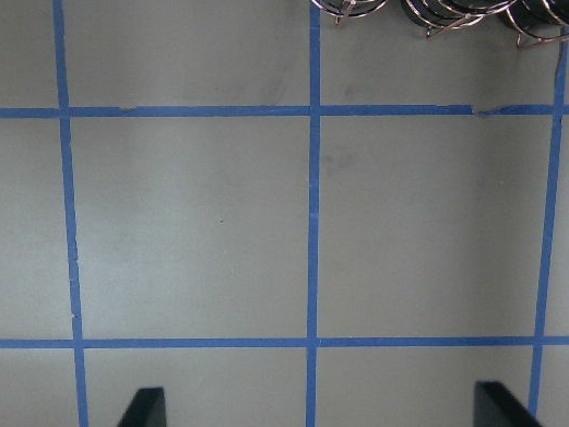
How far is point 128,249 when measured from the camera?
1.686ft

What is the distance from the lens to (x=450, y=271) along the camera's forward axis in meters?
0.520

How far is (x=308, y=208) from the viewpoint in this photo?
508mm

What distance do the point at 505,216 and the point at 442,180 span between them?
0.244 feet

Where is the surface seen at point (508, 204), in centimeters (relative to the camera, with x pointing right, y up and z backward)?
(22.5, 0.9, -50.8)

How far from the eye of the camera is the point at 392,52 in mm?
481

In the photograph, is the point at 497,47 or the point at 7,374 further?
the point at 7,374

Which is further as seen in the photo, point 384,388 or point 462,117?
point 384,388

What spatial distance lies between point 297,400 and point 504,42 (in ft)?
1.373

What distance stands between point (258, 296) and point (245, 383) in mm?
98

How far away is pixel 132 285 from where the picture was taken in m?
0.521

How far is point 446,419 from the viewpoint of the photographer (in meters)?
0.550

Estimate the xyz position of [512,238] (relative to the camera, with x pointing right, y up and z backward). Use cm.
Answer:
(23.2, -2.6, -51.5)

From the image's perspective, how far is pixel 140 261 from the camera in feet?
1.694

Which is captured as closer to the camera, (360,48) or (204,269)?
(360,48)

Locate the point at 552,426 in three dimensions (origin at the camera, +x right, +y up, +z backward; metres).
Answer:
(0.292, -0.232, -0.552)

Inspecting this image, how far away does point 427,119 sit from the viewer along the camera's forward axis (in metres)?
0.493

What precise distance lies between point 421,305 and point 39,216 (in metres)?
0.399

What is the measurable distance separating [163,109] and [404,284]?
0.984ft

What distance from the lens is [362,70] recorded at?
48.4 centimetres

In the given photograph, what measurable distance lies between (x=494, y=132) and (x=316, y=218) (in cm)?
19.4
